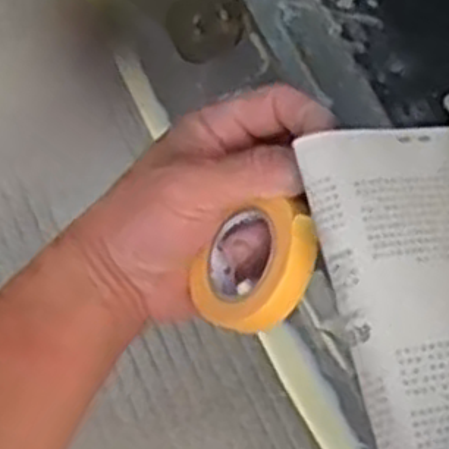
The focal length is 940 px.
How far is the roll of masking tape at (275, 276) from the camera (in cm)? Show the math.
Endpoints: (259, 201), (258, 333)
Real size ≈ 5.8 cm
Size in pixels = √((259 - 258)² + (333 - 201)²) = 132 px
Distance = focal length · real size / size in pixels = 940 · 5.8 / 132 = 41.3 cm
